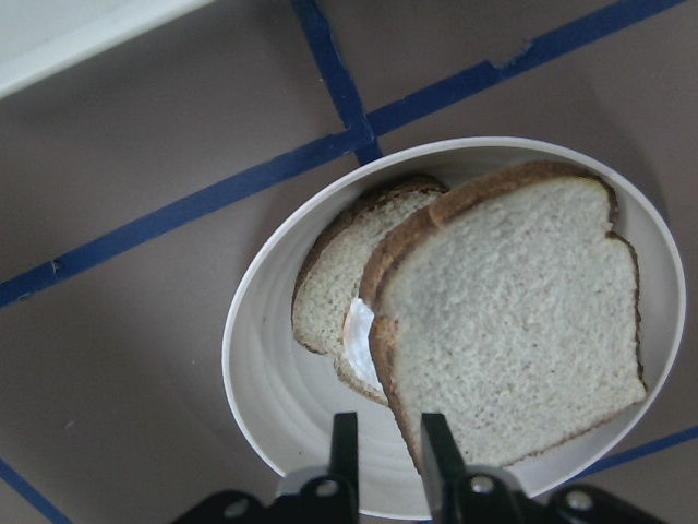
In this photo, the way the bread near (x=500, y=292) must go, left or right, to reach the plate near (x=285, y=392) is left.
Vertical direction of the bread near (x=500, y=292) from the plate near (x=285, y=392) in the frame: up
